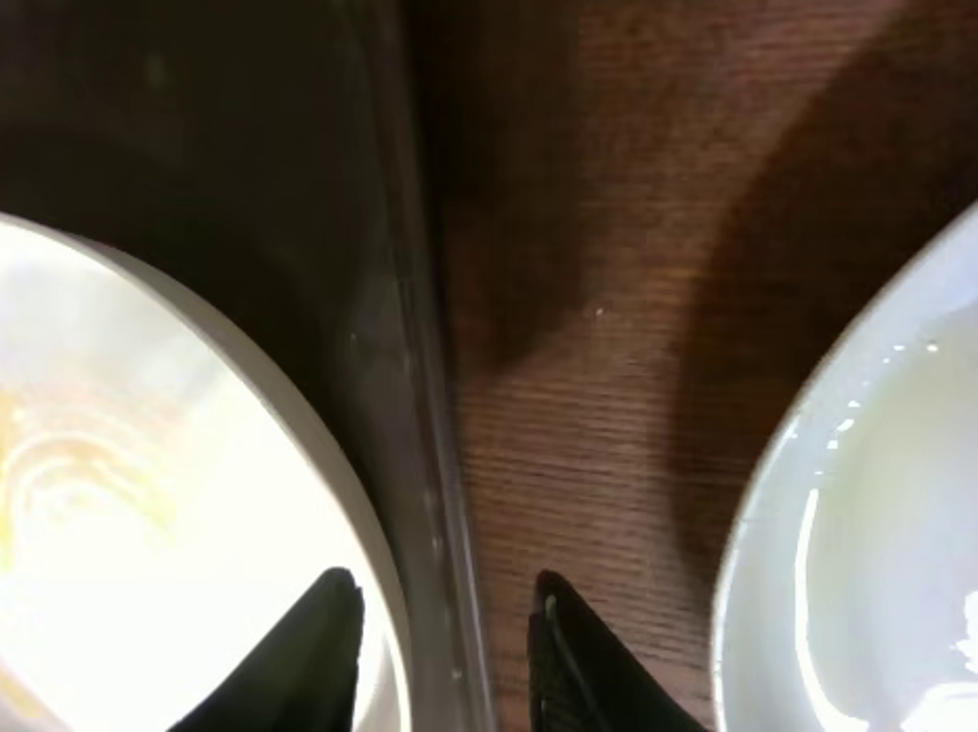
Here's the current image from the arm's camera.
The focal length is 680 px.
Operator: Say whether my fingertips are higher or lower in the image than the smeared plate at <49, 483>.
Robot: Lower.
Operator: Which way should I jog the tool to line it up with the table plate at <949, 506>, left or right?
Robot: Right.
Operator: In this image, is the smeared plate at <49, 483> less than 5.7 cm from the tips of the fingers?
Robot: Nope.
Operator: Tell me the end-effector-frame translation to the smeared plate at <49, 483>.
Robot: Left: 9.7 cm, then down: 2.8 cm, then forward: 6.6 cm.
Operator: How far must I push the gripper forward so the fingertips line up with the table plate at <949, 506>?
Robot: 0.8 cm.
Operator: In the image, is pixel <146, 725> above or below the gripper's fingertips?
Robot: Below.
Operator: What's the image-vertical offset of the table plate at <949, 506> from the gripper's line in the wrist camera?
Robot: Up: 1.1 cm.
